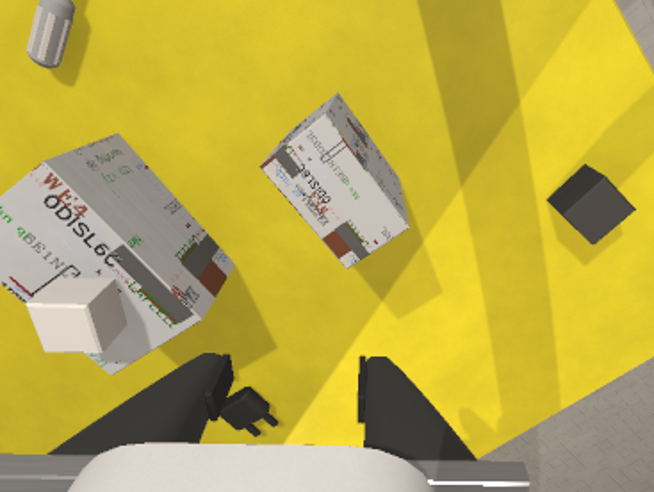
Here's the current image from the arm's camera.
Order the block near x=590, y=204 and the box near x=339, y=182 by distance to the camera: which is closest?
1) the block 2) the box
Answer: 2)
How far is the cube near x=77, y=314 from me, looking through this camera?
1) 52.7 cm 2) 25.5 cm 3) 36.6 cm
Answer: 2)
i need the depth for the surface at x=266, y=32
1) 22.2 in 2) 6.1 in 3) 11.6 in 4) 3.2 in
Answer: 3)
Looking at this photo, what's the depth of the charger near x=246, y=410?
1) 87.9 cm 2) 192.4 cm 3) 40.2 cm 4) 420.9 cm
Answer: 3)
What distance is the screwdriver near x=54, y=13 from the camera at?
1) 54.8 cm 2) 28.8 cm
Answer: 2)
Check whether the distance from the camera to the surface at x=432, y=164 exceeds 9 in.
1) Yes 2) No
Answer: 1)
